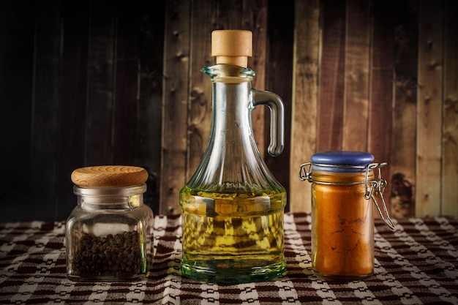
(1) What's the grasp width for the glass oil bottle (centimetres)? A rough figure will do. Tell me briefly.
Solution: About 8 cm, judging by the image.
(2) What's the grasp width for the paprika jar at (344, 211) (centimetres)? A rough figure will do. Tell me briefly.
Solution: About 6 cm, judging by the image.
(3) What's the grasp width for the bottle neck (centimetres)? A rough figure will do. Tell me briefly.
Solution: About 4 cm, judging by the image.
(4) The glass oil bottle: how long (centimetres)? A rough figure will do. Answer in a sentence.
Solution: My estimate is 21 cm.
